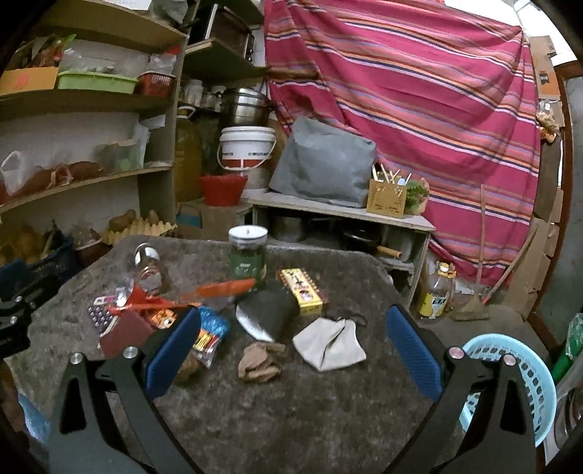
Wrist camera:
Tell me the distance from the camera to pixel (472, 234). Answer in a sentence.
Pixel (472, 234) sits about 105.3 cm away.
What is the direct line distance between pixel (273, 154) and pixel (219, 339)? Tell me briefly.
About 107.0 cm apart.
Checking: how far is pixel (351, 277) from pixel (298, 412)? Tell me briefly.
Roughly 31.8 cm.
